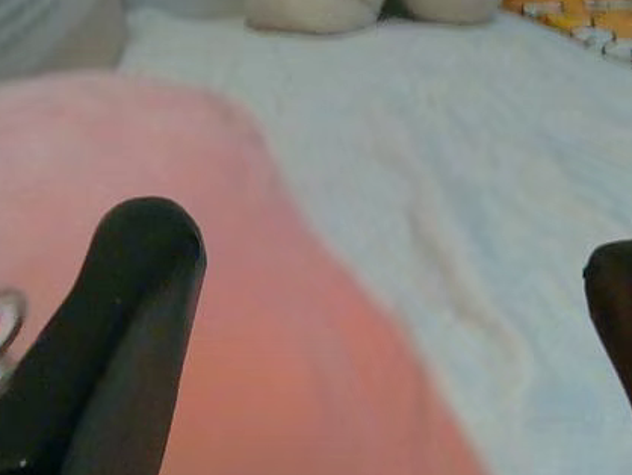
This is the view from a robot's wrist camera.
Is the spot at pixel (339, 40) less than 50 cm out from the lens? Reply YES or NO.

NO.

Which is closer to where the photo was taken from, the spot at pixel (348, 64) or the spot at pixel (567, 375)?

The spot at pixel (567, 375).

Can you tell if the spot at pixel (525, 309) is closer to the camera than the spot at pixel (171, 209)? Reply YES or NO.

NO.

